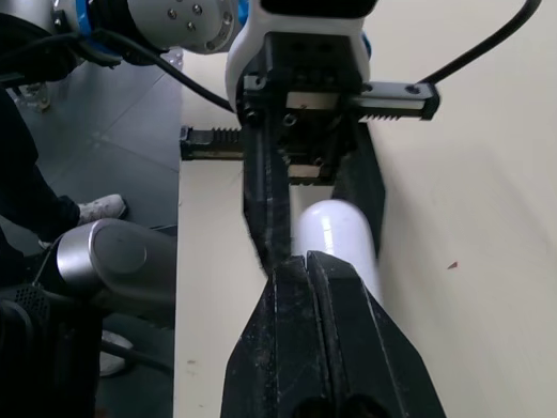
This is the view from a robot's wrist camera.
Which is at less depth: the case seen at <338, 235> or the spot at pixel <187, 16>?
Weighing the case seen at <338, 235> against the spot at pixel <187, 16> for camera distance, the nearer is the case seen at <338, 235>.
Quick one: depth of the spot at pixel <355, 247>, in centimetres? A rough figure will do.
Measured from the camera, the spot at pixel <355, 247> is 12 centimetres away.
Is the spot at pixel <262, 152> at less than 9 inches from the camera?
yes
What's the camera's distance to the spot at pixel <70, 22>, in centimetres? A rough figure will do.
Measured from the camera, the spot at pixel <70, 22> is 26 centimetres away.
